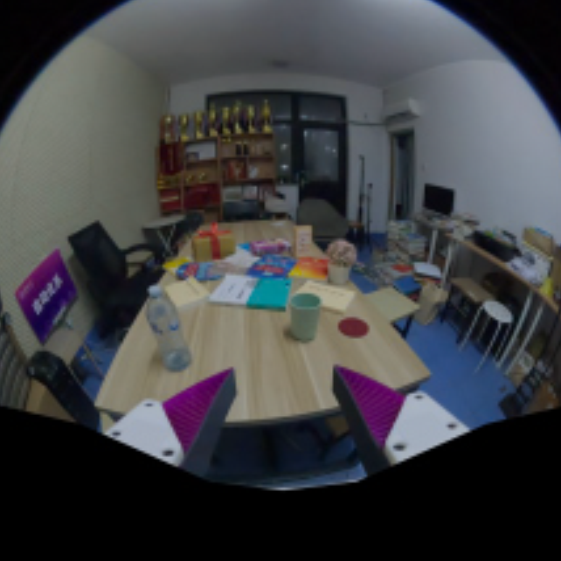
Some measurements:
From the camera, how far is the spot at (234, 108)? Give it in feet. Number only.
8.9
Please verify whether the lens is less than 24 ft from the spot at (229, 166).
yes
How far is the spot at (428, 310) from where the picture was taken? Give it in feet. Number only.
5.6
